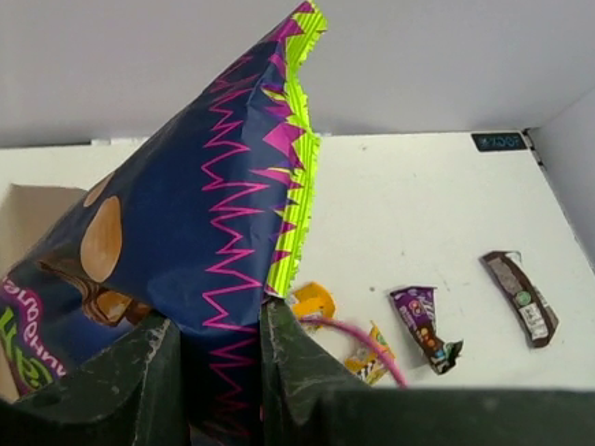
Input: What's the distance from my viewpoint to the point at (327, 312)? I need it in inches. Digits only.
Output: 23.1
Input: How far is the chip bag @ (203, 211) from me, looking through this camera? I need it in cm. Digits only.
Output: 12.9
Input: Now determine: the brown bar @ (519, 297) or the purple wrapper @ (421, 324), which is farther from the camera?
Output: brown bar
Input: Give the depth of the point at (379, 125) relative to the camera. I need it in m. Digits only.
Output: 0.768
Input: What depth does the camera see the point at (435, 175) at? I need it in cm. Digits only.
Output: 78.7
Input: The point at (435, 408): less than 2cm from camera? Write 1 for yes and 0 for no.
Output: 0
